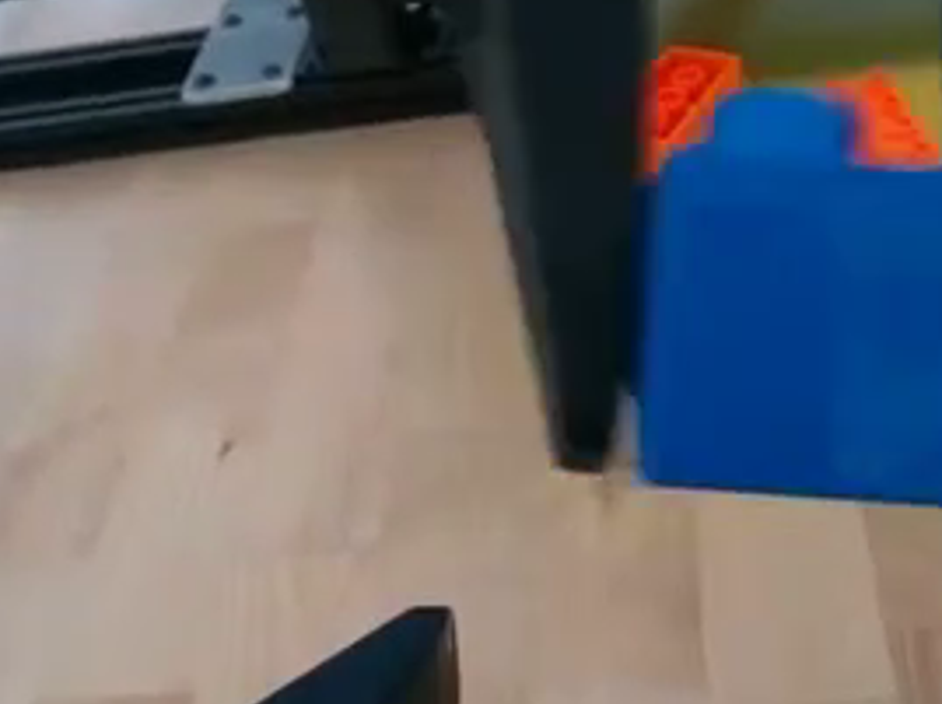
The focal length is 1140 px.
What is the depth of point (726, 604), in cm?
30.5
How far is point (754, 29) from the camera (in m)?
0.448
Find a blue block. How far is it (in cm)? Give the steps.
Location: (926, 327)
Edges: (913, 499), (937, 170)
Size in pixels = √((937 − 913)² + (499 − 170)²) = 330 px
Real size ≈ 2.1 cm
Distance from the camera = focal length × real size / size in pixels = 1140 × 2.1 / 330 = 7.3 cm
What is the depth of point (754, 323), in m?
0.072
